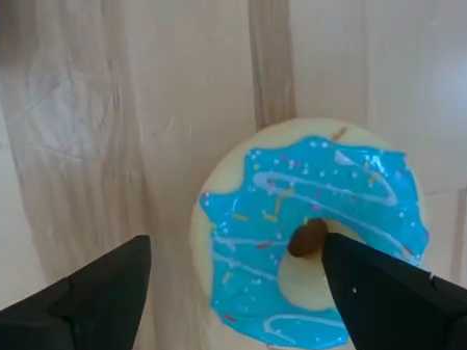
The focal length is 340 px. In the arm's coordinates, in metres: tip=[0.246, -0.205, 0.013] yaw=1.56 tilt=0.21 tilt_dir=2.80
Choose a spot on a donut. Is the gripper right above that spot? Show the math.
Donut: at (255, 223)
Going straight down, the gripper lands at: (241, 248)
Error right in the picture ≈ 0.003 m
Error up in the picture ≈ 0.010 m
Picture right, in the arm's axes = (cos(yaw), sin(yaw)) = (cos(1.56), sin(1.56)) = (0.011, 1.000)
Picture up, in the arm's axes = (-sin(yaw), cos(yaw)) = (-1.000, 0.011)
Move = error right · picture right + error up · picture up = 0.003 · (0.011, 1.000) + 0.010 · (-1.000, 0.011) = (-0.010, 0.003) m
New position = tip + move = (0.246, -0.205) + (-0.010, 0.003) = (0.236, -0.202) m
Distance to move = √((-0.010)² + 0.003²) = 0.010 m
Lined up (within 0.02 m)? 0.010 < 0.02, so yes
